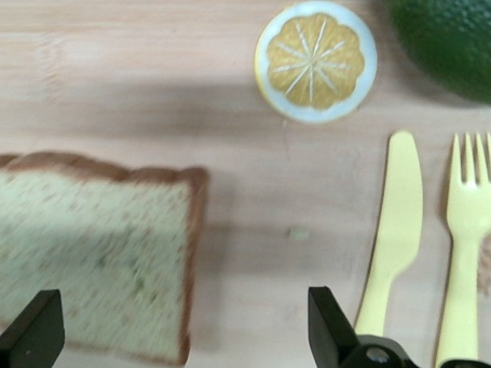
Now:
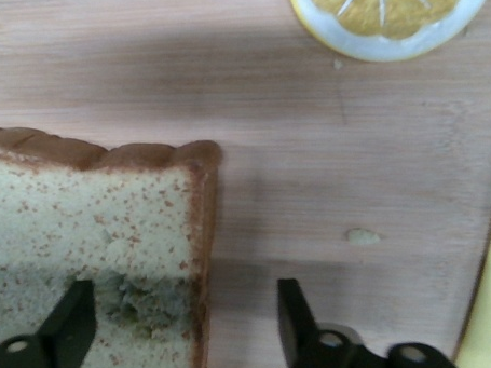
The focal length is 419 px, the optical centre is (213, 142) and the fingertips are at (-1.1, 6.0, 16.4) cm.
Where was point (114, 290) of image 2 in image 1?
[129, 268]
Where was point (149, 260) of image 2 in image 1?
[157, 246]
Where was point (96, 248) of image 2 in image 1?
[120, 237]
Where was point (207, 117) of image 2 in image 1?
[201, 151]
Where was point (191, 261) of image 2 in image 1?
[186, 247]
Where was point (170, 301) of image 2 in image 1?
[169, 275]
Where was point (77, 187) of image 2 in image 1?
[113, 193]
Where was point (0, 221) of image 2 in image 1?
[53, 216]
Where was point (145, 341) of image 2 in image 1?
[149, 305]
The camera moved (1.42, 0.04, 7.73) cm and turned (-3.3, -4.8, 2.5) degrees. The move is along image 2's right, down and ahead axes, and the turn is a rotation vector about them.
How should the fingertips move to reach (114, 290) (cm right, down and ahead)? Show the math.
Same point in image 1: (129, 268)
Lens distortion: small
Corrected for the turn = (129, 268) rotated by (3.3, 4.8, -2.5) degrees = (171, 243)
Parallax in x = 171 − 114 = 57 px
Pixels from centre = 171 − 213 = -42 px
Depth = (focal length × move right − pixels from centre × move ahead) / parallax = (419 × 1.42 − (-42) × 7.73) / 57 = (594.98 − (-324.66)) / 57 = 919.64 / 57 = 16.1 cm
Right of the camera = (x − centre x) × depth / focal length = (114 − 213) × 16.1 / 419 = -3.8 cm
Down from the camera = (y − centre y) × depth / focal length = (290 − 142) × 16.1 / 419 = 5.7 cm
From the fingertips = (right, down, depth) − fingertips = (-3.8, 5.7, 16.1) − (-1.1, 6.0, 16.4) = (-2.7, -0.3, -0.3) cm
Between the fingers? maybe
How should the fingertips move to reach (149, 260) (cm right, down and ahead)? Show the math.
Same point in image 1: (157, 246)
Lens distortion: small
Corrected for the turn = (157, 246) rotated by (3.3, 4.8, -2.5) degrees = (197, 222)
Parallax in x = 197 − 149 = 48 px
Pixels from centre = 197 − 213 = -16 px
Depth = (focal length × move right − pixels from centre × move ahead) / parallax = (419 × 1.42 − (-16) × 7.73) / 48 = (594.98 − (-123.68)) / 48 = 718.66 / 48 = 15.0 cm
Right of the camera = (x − centre x) × depth / focal length = (149 − 213) × 15.0 / 419 = -2.3 cm
Down from the camera = (y − centre y) × depth / focal length = (260 − 142) × 15.0 / 419 = 4.2 cm
From the fingertips = (right, down, depth) − fingertips = (-2.3, 4.2, 15.0) − (-1.1, 6.0, 16.4) = (-1.2, -1.8, -1.4) cm
Between the fingers? no
